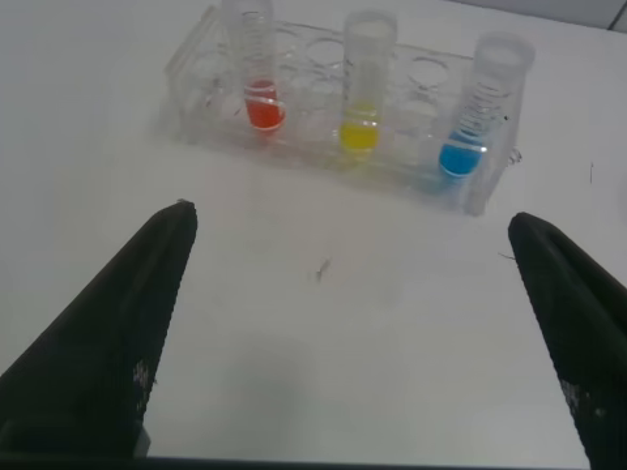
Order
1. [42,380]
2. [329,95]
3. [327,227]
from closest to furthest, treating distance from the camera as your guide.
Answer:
[42,380] → [327,227] → [329,95]

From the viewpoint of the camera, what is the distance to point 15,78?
39.3 cm

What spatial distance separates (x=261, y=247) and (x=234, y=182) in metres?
0.062

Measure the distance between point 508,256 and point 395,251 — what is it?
0.265 feet

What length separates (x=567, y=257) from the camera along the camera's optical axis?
96 mm

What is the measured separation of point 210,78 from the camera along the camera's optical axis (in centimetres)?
38.6

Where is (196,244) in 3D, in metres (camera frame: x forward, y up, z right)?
(0.306, -0.007, -0.084)

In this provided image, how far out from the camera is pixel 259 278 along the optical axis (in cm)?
29.3

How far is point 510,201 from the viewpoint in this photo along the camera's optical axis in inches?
12.66

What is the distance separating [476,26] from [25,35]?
0.449 meters

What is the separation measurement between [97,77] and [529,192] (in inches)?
15.30

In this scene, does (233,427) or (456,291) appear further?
(456,291)

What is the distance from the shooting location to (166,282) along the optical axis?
0.325ft

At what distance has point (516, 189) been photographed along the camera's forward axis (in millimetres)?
326

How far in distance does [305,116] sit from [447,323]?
0.654ft

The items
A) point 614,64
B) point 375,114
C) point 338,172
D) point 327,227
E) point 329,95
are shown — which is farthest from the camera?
point 614,64

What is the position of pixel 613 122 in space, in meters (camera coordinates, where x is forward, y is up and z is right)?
(0.361, 0.097, 0.258)

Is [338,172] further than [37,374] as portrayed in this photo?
Yes

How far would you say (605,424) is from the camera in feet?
0.259

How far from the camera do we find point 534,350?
26.7cm

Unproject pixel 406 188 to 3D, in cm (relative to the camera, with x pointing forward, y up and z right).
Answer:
(32.7, 3.6, 7.2)

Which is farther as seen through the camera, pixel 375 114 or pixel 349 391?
pixel 375 114

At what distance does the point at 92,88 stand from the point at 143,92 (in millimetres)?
48
